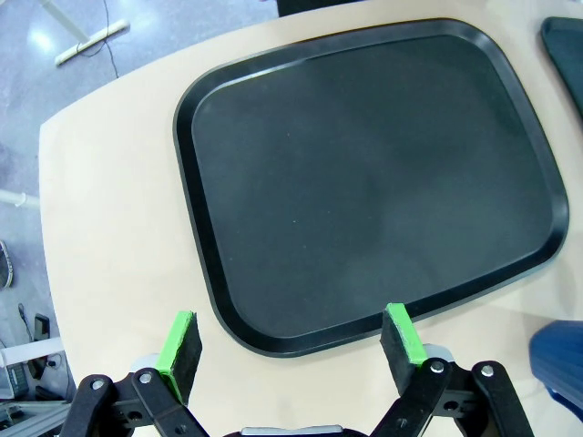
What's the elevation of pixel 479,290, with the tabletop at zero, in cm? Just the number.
1.5
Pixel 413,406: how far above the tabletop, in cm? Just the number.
19.2
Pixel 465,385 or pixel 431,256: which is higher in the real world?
pixel 465,385
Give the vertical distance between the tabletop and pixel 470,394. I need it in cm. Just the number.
18.2
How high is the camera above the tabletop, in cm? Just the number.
27.3
